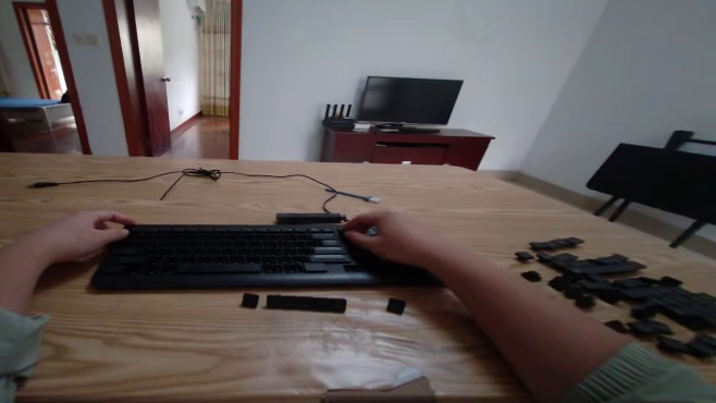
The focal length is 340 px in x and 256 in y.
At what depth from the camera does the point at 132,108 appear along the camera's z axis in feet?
7.372

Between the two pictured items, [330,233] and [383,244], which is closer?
[383,244]

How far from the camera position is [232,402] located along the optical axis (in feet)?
0.763

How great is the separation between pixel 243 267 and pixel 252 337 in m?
0.106

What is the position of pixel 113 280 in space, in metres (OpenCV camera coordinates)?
(-0.259, 0.114, 0.306)

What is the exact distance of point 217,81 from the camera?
19.062ft

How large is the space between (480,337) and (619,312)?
0.579 ft

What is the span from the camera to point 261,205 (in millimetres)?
575

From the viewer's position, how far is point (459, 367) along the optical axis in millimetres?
316

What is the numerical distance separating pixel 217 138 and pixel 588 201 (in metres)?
5.100

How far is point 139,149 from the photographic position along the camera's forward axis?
249.8cm

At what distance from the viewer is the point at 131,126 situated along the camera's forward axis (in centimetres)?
230.8

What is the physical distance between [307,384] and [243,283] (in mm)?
145

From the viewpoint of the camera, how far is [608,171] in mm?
2786

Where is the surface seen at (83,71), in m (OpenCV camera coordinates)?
(-1.869, -1.206, 1.922)

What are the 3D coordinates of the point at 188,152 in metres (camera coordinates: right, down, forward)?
(-2.451, -0.967, 4.494)

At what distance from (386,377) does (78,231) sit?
35.0 cm

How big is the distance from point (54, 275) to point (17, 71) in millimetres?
7264

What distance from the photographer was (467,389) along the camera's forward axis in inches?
11.69
